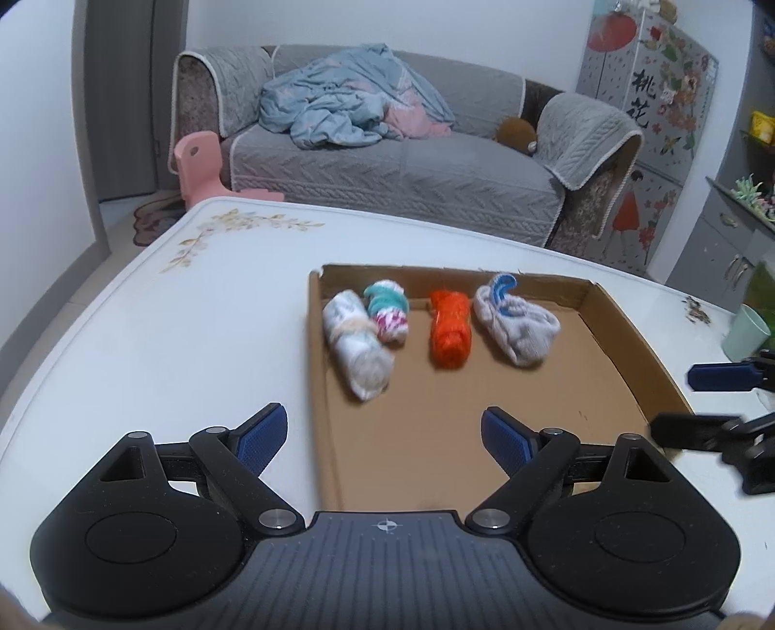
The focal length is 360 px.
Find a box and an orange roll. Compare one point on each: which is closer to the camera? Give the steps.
Box: at (625, 335), depth ≈ 33.3 cm
Orange roll: at (451, 330), depth ≈ 30.1 cm
Depths: 30.1 < 33.3
Closer: orange roll
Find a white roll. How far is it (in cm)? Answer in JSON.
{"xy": [356, 347], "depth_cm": 26.7}
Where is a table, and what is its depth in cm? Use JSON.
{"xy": [170, 339], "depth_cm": 29.9}
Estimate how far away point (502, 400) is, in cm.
29.6
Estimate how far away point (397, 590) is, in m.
0.042
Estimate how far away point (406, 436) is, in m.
0.260
